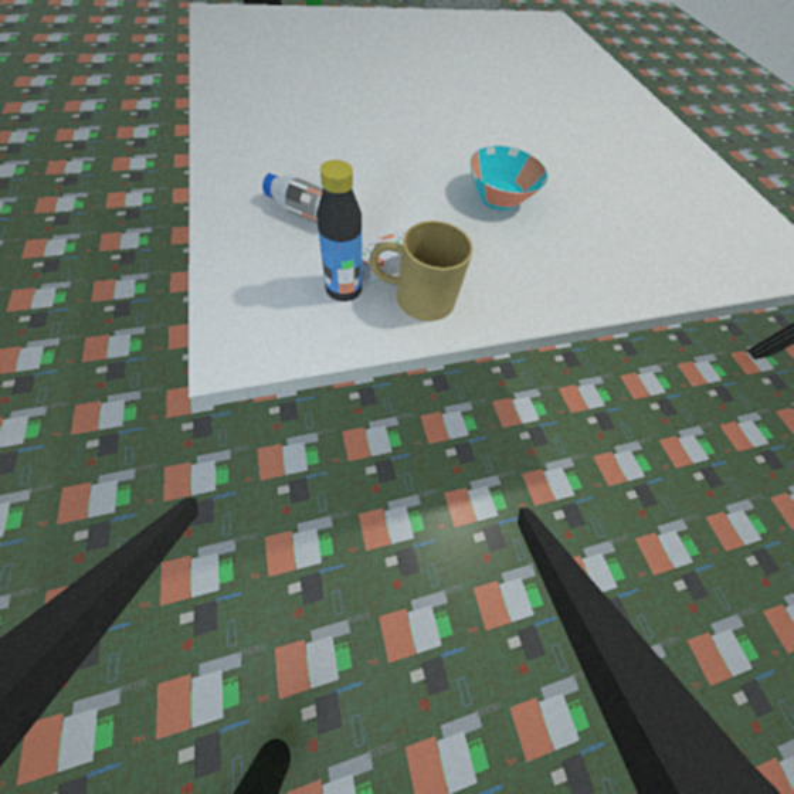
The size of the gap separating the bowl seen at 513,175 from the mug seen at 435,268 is 15.5 cm.
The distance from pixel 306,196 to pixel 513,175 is 33.6 cm.
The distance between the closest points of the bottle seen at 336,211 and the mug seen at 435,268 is 0.8 cm.
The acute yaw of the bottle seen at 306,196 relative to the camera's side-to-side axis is 26 degrees.
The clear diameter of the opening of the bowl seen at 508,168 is 11.6 cm.
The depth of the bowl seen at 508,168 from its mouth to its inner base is 3.9 cm.
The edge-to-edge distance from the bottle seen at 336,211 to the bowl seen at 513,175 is 23.0 cm.
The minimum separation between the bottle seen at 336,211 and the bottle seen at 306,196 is 7.8 cm.
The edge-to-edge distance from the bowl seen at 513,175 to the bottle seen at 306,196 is 19.6 cm.
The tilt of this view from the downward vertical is 28 degrees.
